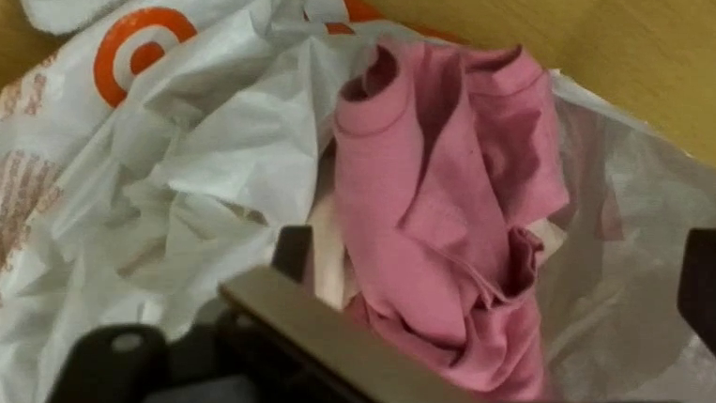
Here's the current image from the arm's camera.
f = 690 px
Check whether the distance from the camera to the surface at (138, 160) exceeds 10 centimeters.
yes
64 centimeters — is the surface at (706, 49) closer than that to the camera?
yes
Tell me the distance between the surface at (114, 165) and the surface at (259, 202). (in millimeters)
57 millimeters
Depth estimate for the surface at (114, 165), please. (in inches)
10.1 inches
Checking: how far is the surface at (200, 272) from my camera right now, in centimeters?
24.2 centimeters
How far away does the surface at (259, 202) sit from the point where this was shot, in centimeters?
25.0 centimeters
